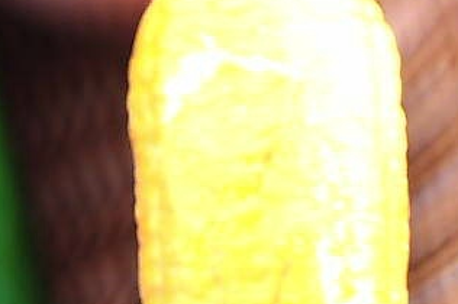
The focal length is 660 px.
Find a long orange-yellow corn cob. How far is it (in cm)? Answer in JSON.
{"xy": [270, 259], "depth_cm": 8.9}
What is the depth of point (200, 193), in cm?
9.1
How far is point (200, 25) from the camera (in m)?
0.092
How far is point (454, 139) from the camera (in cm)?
16.4
